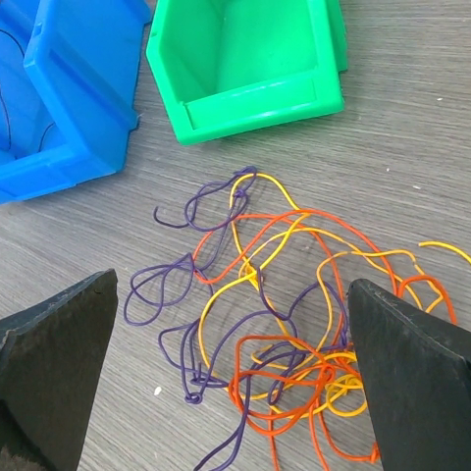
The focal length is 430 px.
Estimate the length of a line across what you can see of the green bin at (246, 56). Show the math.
Actual span: about 12.3 cm
Opposite edges: (153, 72), (338, 72)
Span in the image = 338 - 153 = 185 px
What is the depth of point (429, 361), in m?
0.09
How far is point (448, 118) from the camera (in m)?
0.26
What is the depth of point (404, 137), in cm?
27.1
